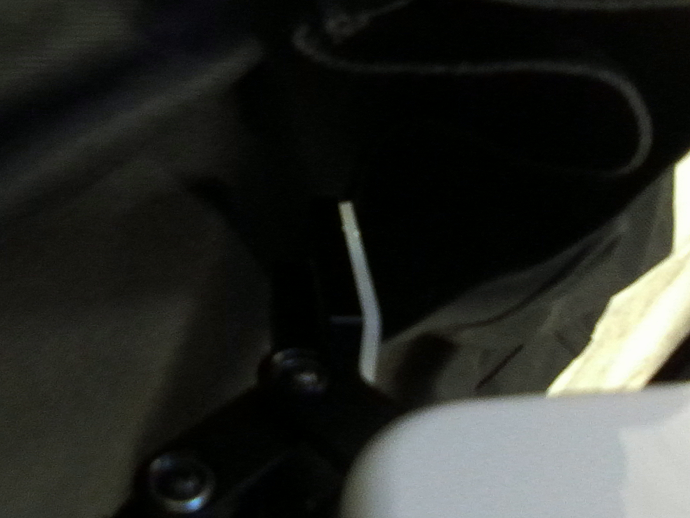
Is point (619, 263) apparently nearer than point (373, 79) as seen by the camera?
No

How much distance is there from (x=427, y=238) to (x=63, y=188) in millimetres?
80

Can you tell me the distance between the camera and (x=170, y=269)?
0.15 m

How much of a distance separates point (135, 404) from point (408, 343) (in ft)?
0.26

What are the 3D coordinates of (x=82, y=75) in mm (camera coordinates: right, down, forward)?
(-41, -29, 114)

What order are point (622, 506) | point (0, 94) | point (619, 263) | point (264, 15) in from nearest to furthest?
point (622, 506), point (0, 94), point (264, 15), point (619, 263)

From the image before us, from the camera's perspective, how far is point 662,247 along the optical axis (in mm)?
258

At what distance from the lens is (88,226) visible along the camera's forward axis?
0.13 metres

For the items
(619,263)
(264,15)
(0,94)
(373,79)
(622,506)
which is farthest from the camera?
(619,263)

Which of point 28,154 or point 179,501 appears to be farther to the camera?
point 28,154

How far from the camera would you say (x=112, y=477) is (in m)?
0.16

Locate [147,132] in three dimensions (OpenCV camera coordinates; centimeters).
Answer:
(-3.3, -2.1, 12.4)

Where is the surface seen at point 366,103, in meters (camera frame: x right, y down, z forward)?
(0.004, -0.032, 0.155)

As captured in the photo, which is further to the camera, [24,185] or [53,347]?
[53,347]

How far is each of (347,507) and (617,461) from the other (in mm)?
25

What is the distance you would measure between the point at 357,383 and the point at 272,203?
0.06 meters

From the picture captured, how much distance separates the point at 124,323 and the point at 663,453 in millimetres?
100

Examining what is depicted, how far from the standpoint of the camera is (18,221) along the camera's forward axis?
0.390 ft

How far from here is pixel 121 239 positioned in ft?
0.44

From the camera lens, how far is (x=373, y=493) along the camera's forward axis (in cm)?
7.2

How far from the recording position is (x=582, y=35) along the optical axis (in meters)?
0.14

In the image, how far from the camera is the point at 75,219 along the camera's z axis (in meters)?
0.13

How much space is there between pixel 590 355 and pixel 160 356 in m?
0.20
